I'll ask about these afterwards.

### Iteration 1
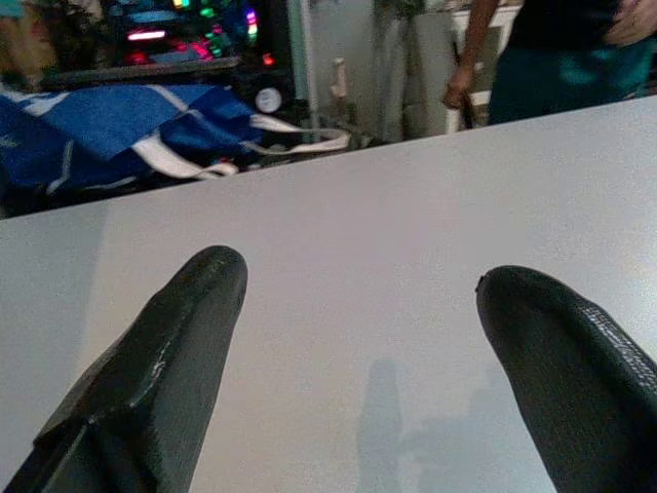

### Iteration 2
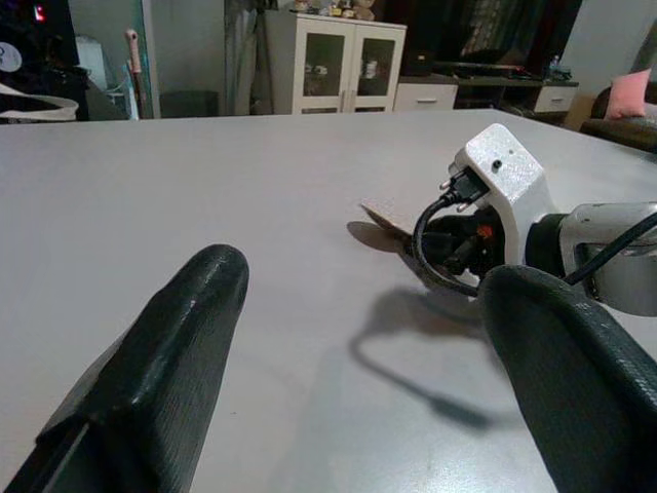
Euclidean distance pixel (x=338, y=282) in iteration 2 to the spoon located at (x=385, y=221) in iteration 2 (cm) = 10.2
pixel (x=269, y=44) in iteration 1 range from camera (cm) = 103.8
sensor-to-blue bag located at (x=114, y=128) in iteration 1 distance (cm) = 57.8
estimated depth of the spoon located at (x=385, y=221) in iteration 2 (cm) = 36.5
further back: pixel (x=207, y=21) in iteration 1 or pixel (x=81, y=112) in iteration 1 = pixel (x=207, y=21) in iteration 1
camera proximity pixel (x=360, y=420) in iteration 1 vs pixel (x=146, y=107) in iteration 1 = pixel (x=360, y=420) in iteration 1
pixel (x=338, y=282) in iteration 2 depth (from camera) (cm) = 28.4
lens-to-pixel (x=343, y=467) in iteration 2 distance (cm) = 17.1
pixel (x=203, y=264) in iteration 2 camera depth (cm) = 8.3
